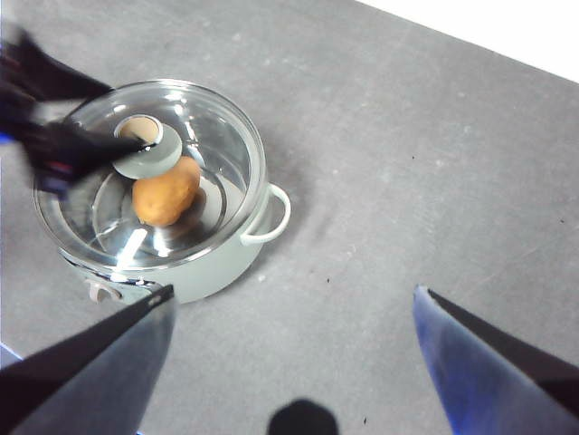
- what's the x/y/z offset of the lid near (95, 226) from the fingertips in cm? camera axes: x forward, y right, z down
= (35.9, -24.1, -1.4)
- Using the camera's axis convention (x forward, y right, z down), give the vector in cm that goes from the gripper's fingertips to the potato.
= (32.8, -15.3, -4.8)
